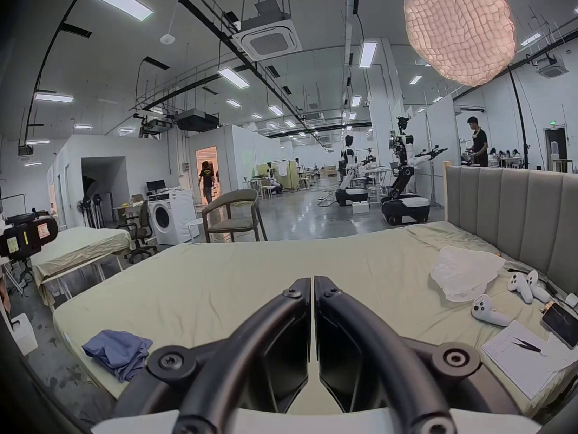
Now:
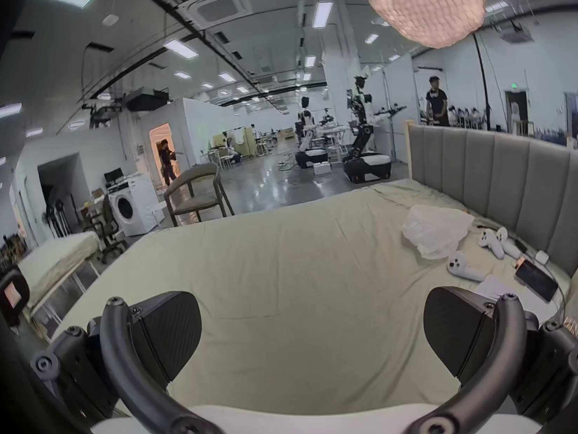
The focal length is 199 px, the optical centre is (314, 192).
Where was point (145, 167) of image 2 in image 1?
[188, 184]
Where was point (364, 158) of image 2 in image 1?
[402, 200]
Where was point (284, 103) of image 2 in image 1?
[329, 141]
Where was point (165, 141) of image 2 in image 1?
[210, 163]
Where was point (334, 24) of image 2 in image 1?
[379, 64]
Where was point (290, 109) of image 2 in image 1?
[335, 147]
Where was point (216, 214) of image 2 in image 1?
[249, 238]
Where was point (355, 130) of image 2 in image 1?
[396, 171]
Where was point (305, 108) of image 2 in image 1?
[348, 146]
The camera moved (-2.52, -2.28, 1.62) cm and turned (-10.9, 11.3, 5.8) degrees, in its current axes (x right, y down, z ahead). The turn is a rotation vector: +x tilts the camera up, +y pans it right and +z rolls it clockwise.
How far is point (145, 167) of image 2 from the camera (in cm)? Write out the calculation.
In image 1: (188, 184)
Lens distortion: too large to triangulate
Depth by eye ≈ 599.2 cm
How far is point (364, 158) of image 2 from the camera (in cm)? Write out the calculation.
In image 1: (402, 200)
Lens distortion: small
Corrected for the turn = (402, 200) rotated by (10.9, -11.3, -5.8) degrees = (358, 156)
Parallax in x = 358 - 364 = -6 px, too small to triangulate
Depth by eye ≈ 275.1 cm
